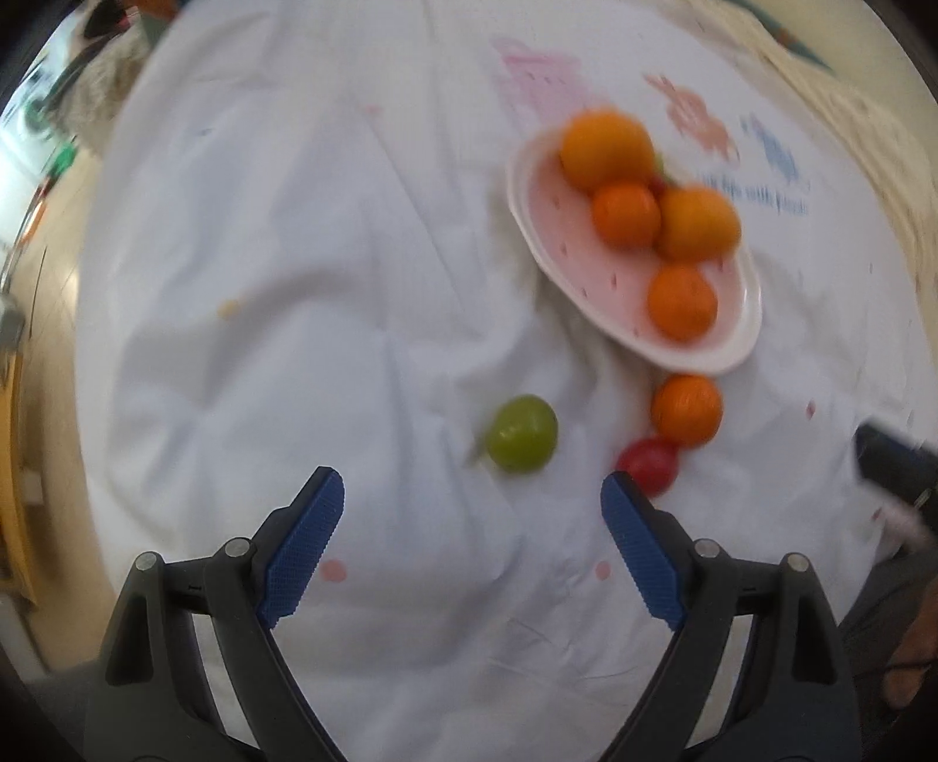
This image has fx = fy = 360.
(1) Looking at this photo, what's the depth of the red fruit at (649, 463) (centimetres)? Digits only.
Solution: 15.8
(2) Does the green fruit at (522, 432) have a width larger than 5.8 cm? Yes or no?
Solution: no
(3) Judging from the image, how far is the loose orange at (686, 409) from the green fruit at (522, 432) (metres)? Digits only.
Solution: 0.087
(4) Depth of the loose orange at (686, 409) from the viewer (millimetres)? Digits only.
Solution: 156
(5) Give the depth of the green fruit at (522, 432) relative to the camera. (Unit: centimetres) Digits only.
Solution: 14.5
